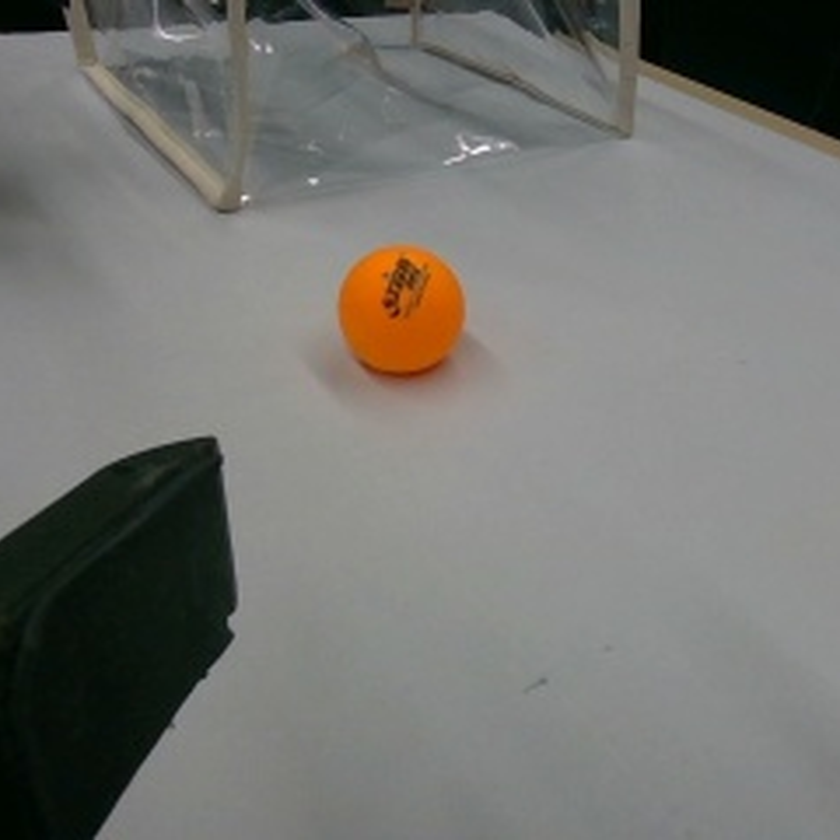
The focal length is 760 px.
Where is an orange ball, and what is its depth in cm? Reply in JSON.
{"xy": [397, 292], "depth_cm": 22.6}
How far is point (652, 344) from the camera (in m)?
0.28
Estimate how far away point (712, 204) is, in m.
0.39
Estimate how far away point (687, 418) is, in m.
0.25
